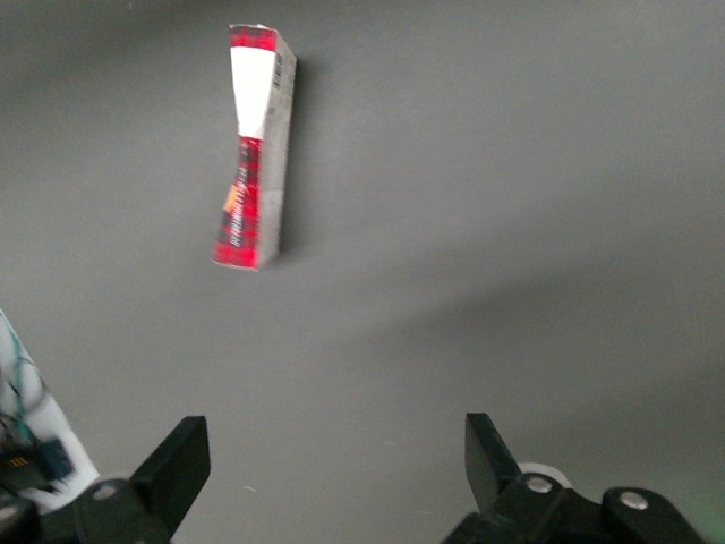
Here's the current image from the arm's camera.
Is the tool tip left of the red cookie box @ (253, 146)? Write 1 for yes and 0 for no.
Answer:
0
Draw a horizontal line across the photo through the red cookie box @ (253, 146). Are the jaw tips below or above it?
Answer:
below
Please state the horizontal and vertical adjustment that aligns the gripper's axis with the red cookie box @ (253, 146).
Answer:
left by 9 cm, then up by 13 cm
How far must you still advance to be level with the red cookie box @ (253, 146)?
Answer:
around 25 cm
